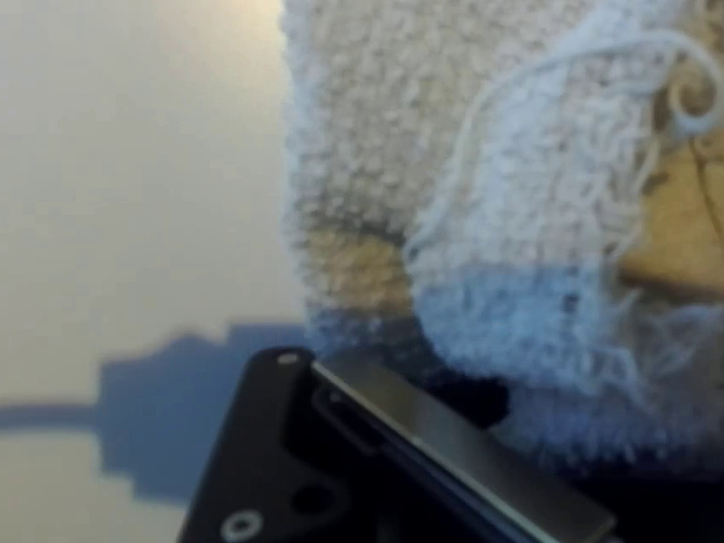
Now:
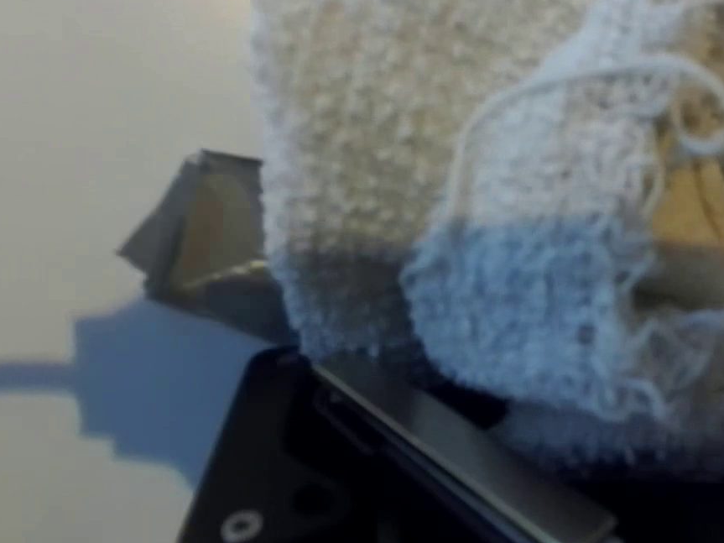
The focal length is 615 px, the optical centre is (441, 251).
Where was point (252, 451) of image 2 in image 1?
on the gripper
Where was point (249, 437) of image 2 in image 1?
on the gripper
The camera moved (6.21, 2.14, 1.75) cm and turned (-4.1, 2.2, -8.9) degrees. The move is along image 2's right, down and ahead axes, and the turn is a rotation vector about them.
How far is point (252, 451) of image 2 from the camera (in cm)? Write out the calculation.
In image 1: it moves with the camera, so can't triangulate
Depth ≈ 8.7 cm
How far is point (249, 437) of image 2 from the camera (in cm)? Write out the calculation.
In image 1: it moves with the camera, so can't triangulate
Depth ≈ 9.0 cm
